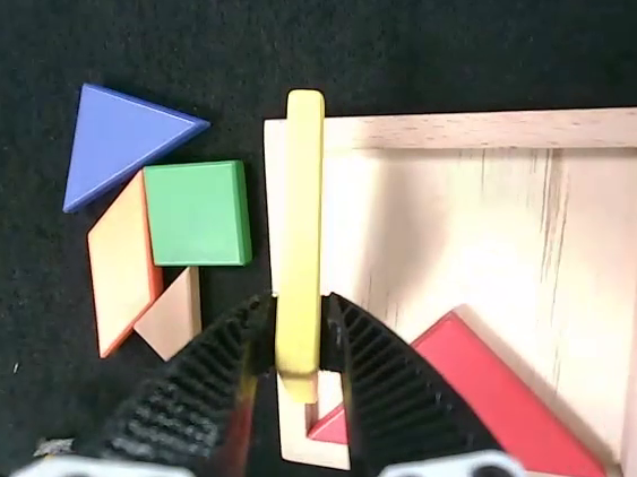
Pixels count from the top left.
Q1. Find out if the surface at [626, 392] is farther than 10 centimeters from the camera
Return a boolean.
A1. true

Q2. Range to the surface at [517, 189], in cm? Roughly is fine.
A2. 15

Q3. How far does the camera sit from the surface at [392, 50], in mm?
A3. 157

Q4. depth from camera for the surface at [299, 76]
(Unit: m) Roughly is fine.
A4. 0.17

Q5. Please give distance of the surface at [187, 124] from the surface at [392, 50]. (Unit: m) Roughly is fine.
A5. 0.07

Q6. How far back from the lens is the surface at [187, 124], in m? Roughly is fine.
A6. 0.17

